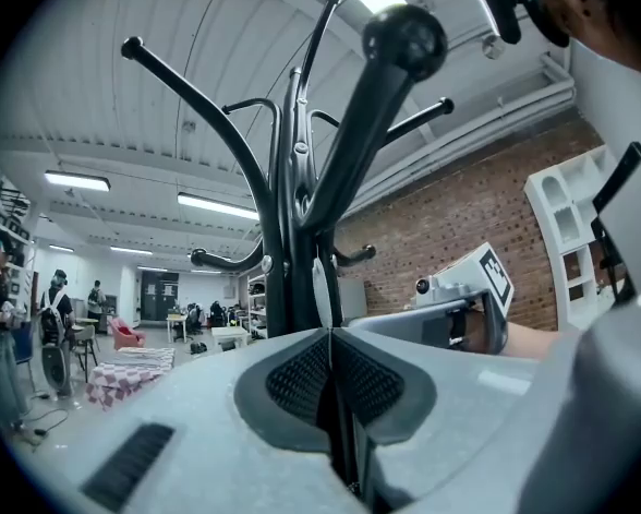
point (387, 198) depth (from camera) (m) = 2.07
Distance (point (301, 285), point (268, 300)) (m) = 0.02
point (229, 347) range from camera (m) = 3.62
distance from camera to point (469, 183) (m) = 1.27
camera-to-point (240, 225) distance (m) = 3.37
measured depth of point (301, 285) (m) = 0.11
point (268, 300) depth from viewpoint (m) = 0.10
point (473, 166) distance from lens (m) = 1.21
